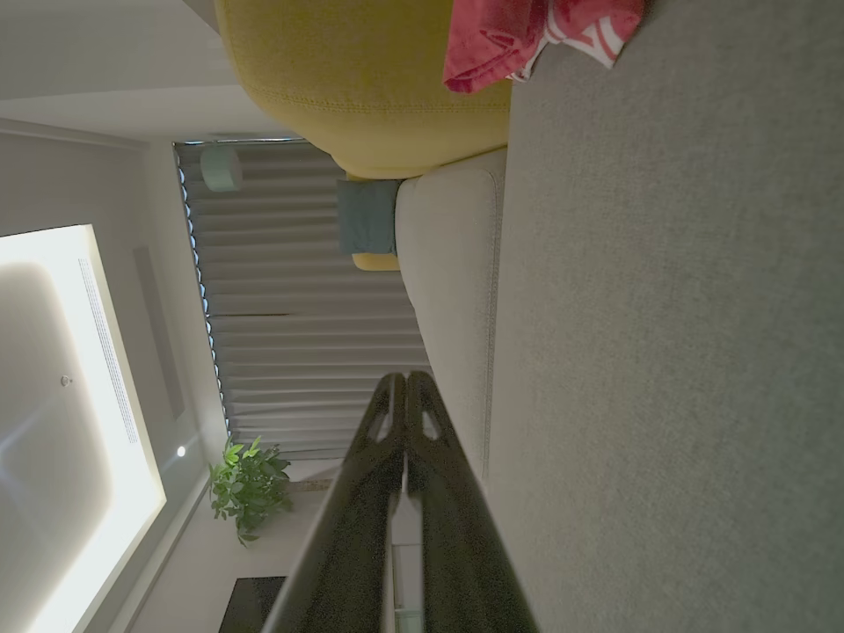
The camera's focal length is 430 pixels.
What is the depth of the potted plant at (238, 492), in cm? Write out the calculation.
Actual size ≈ 68.0 cm
Endpoints: (215, 512), (279, 457)
Size in the image = √((279 − 215)² + (512 − 457)²) = 84 px
Depth = focal length × actual size / size in the image = 430 × 68.0 / 84 = 348.1 cm
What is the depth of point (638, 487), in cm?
19.0
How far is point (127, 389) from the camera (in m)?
3.225
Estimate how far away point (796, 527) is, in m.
0.121
